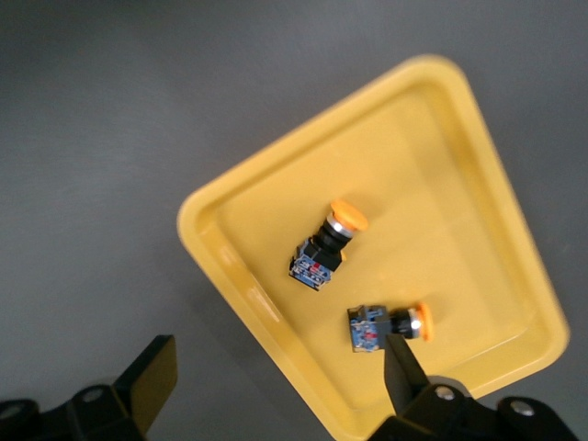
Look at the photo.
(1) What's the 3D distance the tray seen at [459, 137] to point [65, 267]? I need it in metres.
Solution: 0.389 m
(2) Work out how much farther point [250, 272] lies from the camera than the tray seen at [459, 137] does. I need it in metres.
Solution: 0.052 m
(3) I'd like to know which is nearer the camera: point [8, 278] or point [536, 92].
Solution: point [536, 92]
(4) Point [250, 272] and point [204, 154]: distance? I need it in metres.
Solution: 0.121 m
